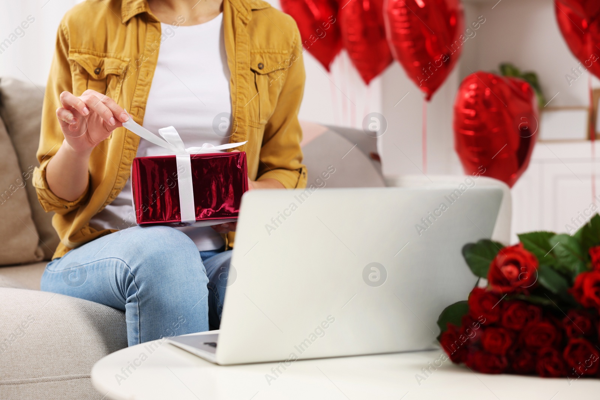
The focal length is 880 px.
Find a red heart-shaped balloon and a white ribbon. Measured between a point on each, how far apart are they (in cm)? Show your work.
Red heart-shaped balloon: at (495, 125), depth ≈ 276.8 cm
White ribbon: at (182, 161), depth ≈ 148.2 cm
Gap across the image ≈ 83.1 cm
Depth gap = 276.8 - 148.2 = 128.6 cm
Straight-line distance = √(gap across the image² + depth gap²) = √(83.1² + 128.6²) = 153.1 cm
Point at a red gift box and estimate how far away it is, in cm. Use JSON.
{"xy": [186, 182], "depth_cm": 149.3}
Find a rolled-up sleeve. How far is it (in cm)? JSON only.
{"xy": [54, 128], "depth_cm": 171.2}
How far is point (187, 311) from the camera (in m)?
1.459
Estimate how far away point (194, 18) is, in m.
1.832
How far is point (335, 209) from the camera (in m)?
1.145
